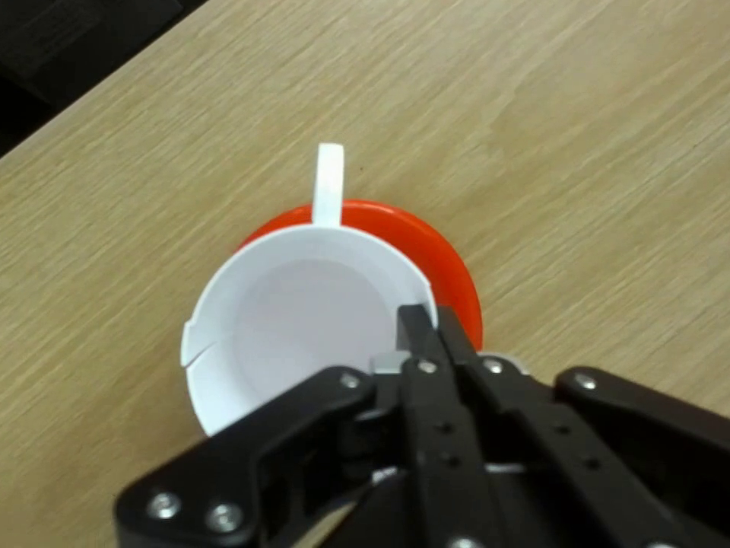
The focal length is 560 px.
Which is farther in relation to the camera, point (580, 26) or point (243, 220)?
point (580, 26)

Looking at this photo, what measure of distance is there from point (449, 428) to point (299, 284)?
0.09 metres

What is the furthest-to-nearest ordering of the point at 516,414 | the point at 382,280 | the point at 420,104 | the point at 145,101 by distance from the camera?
the point at 420,104 > the point at 145,101 > the point at 382,280 > the point at 516,414

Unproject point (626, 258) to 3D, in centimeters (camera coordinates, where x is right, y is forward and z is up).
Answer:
(14.0, 30.9, 0.8)

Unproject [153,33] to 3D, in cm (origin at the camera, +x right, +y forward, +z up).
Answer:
(-38.4, 99.3, 43.7)

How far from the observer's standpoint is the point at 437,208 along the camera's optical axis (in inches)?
11.30

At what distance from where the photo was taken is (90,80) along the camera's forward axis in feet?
3.21

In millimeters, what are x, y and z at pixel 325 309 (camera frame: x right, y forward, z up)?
(-13, 184, -12)

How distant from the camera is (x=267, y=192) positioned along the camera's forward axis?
0.27m

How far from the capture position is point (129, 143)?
10.09 inches

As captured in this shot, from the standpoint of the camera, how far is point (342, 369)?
12.2cm

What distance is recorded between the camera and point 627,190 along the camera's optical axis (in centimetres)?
30.6

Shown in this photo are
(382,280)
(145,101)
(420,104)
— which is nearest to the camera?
(382,280)

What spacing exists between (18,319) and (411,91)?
218 millimetres

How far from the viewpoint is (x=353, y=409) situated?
0.374 feet

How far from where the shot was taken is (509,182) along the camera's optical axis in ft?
0.96

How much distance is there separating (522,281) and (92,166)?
0.728 ft

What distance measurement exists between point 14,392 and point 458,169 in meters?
0.24

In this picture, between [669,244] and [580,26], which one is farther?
[669,244]

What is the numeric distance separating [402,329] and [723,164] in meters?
0.25

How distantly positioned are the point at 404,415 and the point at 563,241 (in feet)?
0.73

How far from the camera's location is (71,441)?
0.863ft

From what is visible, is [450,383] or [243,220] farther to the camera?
[243,220]
